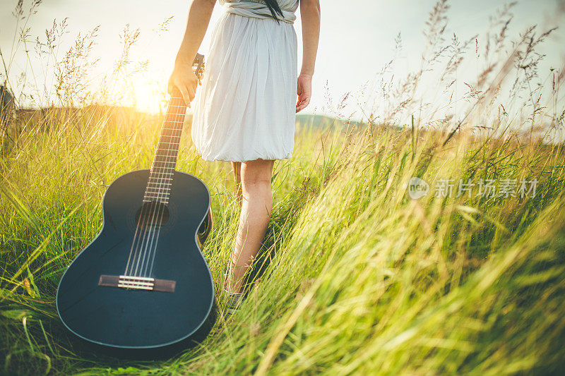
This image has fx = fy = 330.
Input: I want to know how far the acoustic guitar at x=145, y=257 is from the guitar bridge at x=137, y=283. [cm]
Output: 7.4
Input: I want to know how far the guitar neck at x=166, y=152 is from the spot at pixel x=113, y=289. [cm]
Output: 46.3
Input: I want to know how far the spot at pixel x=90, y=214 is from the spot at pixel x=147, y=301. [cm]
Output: 56.7
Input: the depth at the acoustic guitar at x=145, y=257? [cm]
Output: 94.0
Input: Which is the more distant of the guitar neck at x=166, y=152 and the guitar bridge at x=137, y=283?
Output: guitar neck
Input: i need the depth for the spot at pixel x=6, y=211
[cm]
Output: 117.0
